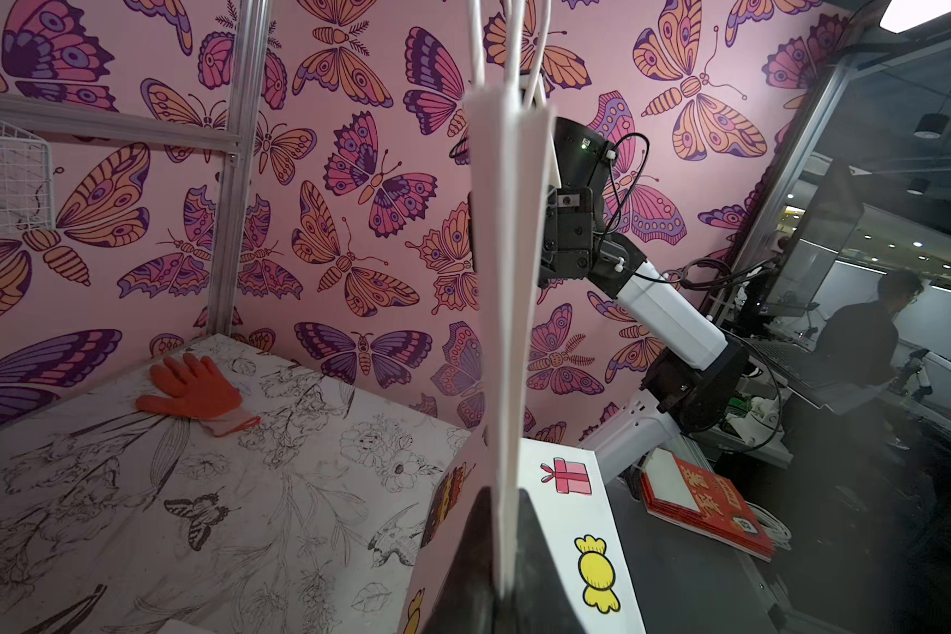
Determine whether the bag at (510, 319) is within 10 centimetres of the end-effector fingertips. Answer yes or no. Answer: Yes.
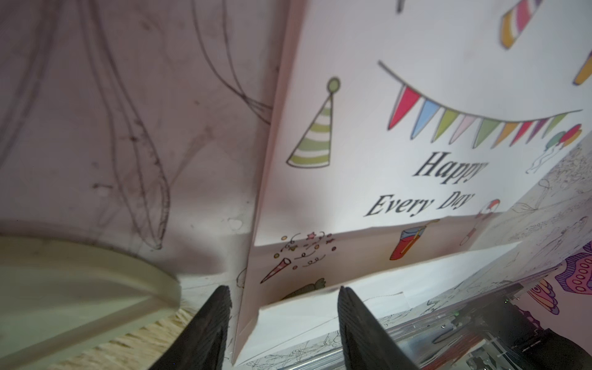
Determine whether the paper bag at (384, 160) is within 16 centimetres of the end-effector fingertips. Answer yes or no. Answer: Yes.
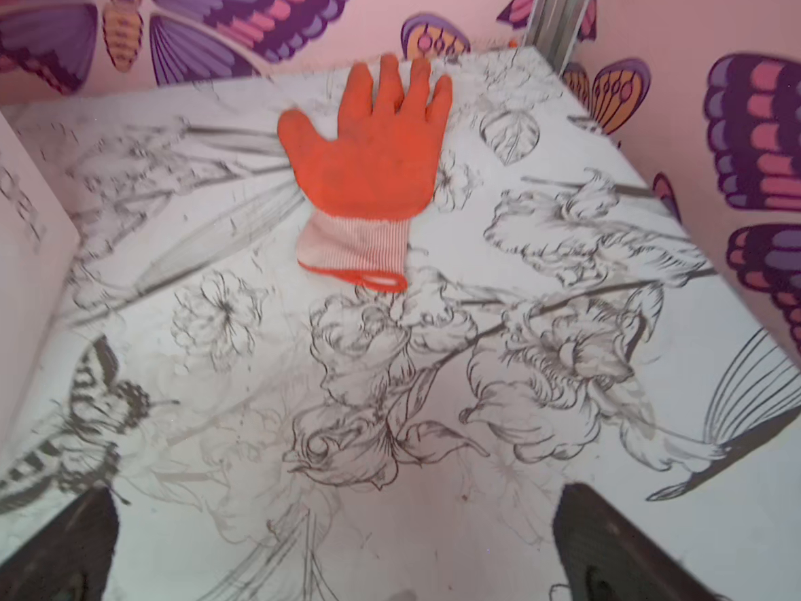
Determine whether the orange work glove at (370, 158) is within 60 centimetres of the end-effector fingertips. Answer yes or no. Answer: Yes.
